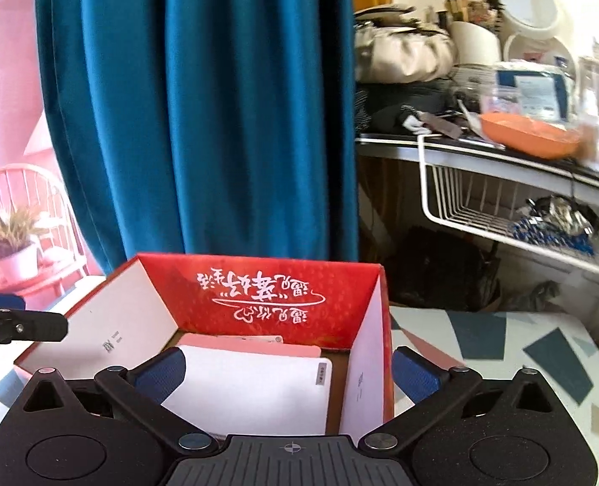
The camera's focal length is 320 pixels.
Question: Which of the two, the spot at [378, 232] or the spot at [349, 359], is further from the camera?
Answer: the spot at [378, 232]

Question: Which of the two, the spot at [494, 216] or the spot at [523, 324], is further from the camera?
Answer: the spot at [494, 216]

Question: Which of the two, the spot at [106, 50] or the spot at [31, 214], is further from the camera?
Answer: the spot at [31, 214]

